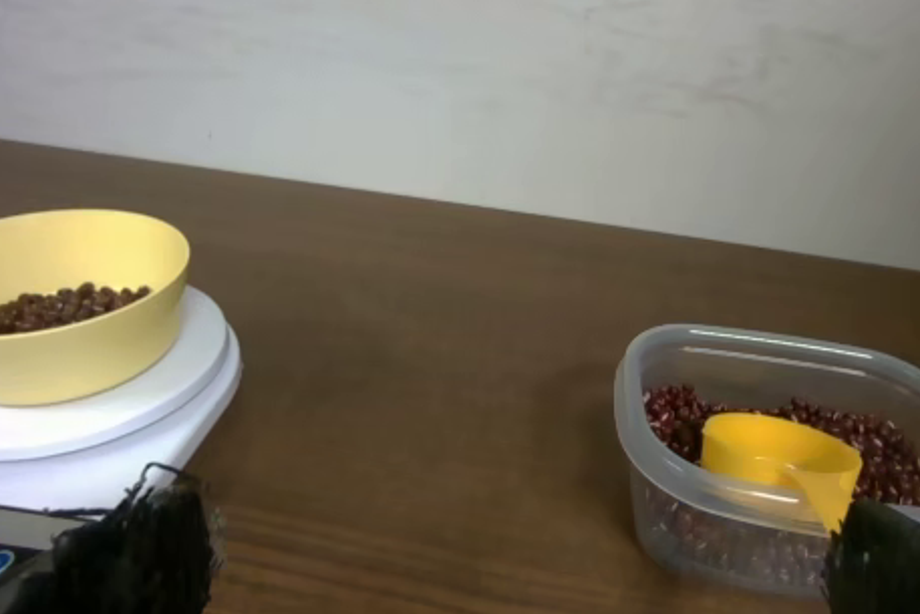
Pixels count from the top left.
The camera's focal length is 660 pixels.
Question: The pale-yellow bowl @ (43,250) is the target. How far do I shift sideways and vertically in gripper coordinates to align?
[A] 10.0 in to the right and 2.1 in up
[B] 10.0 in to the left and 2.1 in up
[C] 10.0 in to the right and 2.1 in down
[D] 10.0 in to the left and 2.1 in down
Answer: [D]

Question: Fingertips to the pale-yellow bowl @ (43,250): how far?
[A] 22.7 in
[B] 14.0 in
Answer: [B]

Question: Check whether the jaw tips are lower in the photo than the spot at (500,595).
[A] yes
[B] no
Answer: [B]

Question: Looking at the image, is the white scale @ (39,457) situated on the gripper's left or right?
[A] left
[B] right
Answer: [A]

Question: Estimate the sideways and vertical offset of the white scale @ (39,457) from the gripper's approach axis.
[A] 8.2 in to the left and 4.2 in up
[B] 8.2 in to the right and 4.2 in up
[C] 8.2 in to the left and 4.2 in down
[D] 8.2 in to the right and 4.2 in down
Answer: [C]

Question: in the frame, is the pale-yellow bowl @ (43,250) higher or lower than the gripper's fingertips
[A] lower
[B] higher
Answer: [B]

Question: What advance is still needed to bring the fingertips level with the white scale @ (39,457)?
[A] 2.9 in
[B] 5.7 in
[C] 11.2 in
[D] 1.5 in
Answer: [B]

